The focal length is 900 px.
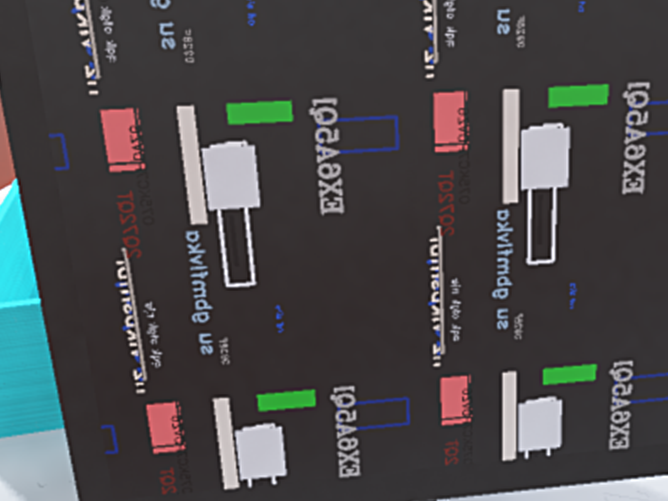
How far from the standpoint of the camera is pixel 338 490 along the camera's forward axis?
0.248 m

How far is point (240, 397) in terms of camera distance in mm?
236

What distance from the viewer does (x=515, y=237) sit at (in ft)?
0.733

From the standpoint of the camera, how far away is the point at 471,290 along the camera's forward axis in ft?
0.749

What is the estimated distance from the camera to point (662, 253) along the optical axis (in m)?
0.227

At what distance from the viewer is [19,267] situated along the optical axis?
66.5 cm

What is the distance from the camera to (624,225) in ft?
0.733

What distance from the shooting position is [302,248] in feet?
0.731
